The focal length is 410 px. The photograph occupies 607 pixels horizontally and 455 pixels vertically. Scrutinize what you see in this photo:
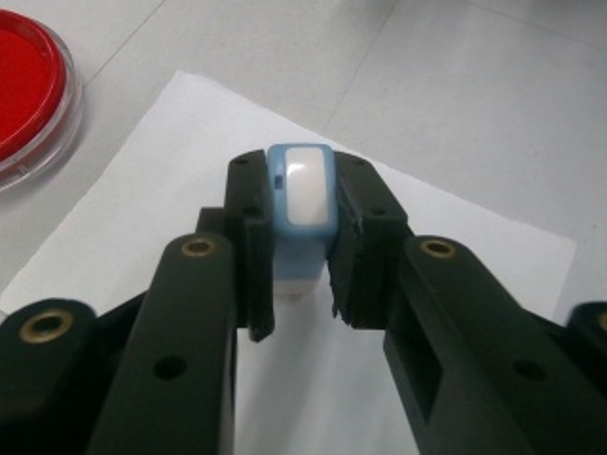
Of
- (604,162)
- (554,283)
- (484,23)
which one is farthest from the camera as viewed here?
(484,23)

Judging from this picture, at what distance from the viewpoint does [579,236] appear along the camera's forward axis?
147 millimetres

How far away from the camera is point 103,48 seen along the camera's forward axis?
0.162 m

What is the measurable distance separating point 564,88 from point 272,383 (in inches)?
6.46

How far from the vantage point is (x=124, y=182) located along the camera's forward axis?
0.449 feet

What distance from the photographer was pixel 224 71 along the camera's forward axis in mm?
162

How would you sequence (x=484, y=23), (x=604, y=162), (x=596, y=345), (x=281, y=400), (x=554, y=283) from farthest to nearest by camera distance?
(x=484, y=23)
(x=604, y=162)
(x=554, y=283)
(x=281, y=400)
(x=596, y=345)

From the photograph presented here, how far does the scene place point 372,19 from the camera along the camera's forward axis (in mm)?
182

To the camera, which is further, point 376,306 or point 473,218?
point 473,218

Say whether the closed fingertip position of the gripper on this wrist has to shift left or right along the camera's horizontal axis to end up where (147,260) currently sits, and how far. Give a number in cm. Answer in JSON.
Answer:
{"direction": "left", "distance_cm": 4.5}

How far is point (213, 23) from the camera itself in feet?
0.568

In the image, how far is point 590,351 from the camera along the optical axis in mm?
57

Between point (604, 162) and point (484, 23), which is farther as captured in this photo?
point (484, 23)

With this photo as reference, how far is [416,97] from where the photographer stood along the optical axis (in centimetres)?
16.6

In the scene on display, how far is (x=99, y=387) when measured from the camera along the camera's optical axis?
0.179ft

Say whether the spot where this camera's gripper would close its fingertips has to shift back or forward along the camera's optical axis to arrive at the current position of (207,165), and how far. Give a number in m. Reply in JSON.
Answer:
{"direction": "forward", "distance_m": 0.035}

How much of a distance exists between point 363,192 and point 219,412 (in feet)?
0.176

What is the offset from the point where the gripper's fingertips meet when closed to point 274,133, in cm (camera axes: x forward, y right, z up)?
(4.4, -0.6, 3.0)

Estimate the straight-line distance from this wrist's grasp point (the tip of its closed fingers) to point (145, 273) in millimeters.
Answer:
51

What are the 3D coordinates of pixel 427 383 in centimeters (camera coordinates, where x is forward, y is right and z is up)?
(6.9, 2.0, -2.6)

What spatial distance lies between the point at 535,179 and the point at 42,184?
0.174 metres

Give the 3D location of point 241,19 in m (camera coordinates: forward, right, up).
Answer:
(0.175, -0.027, 0.090)

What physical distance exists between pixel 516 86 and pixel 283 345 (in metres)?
0.141

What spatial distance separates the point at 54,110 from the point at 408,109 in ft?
0.424

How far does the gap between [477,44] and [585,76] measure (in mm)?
45

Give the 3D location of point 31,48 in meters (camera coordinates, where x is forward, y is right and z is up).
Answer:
(0.141, -0.100, 0.066)
